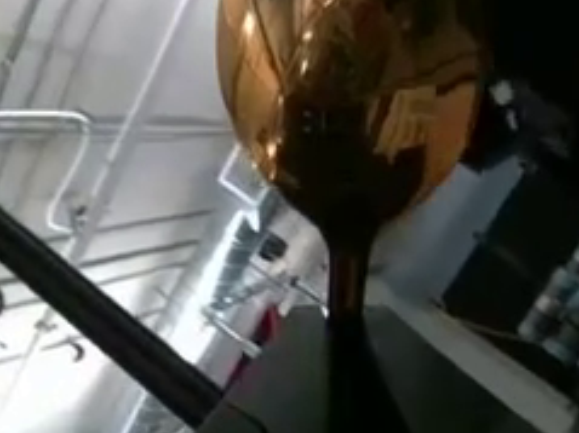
### how far away is the spoon at x=350, y=27 from pixel x=37, y=216
Roughly 3.63 m.

### For this image, is the spoon at x=350, y=27 less than 0.2 m away from the camera? Answer yes or no.
Yes.

### Estimate how far pixel x=306, y=49 lies from pixel x=66, y=177 in the physical scene.
Roughly 3.62 m.

